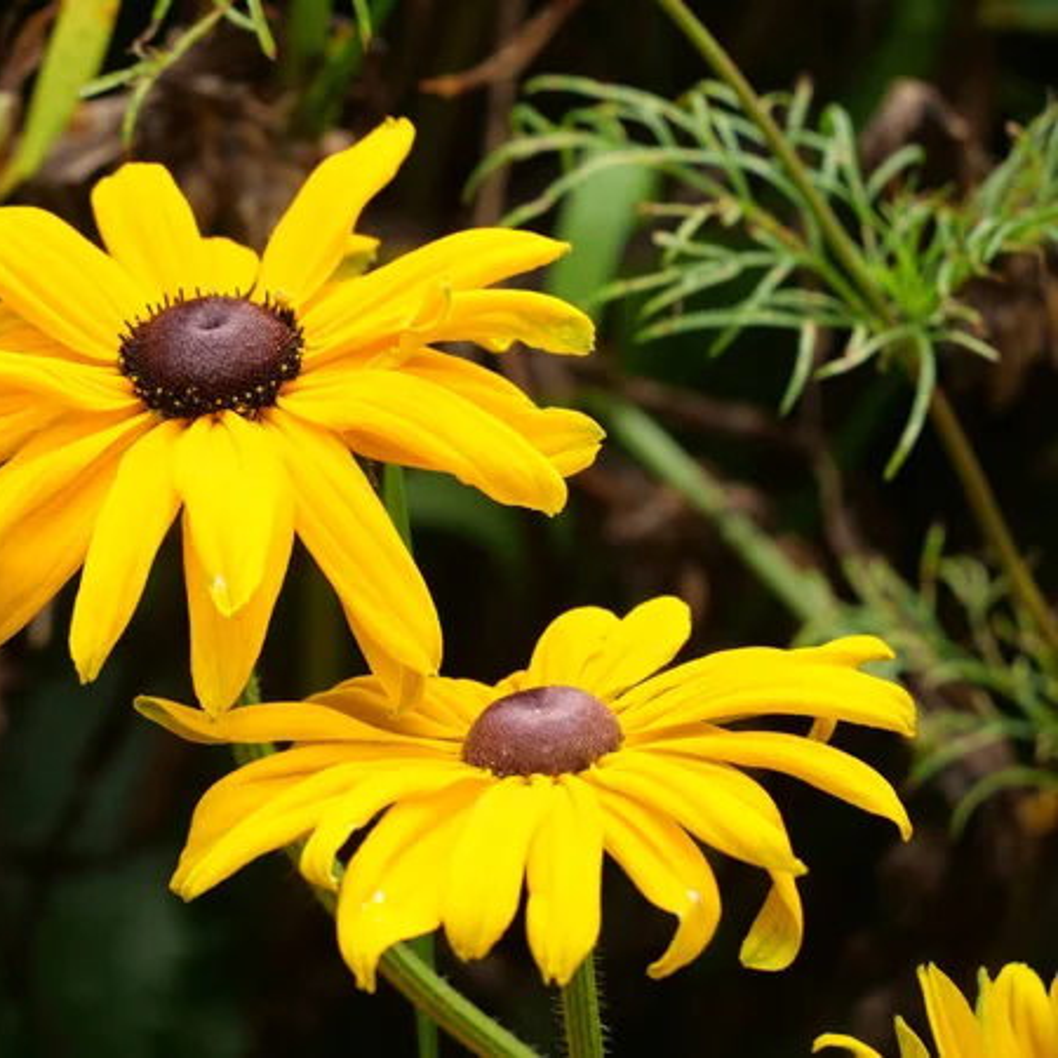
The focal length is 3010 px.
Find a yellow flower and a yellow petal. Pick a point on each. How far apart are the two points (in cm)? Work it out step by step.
Yellow flower: pixel (546, 788), depth ≈ 29.6 cm
Yellow petal: pixel (283, 725), depth ≈ 31.4 cm
Gap across the image ≈ 2.7 cm
Depth gap = 31.4 - 29.6 = 1.8 cm
Straight-line distance = sqrt(gap across the image^2 + depth gap^2) = sqrt(2.7^2 + 1.8^2) = 3.2 cm
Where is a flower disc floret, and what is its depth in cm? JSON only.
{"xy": [212, 356], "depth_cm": 32.5}
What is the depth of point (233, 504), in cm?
30.6
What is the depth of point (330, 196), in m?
0.352
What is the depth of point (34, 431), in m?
0.325
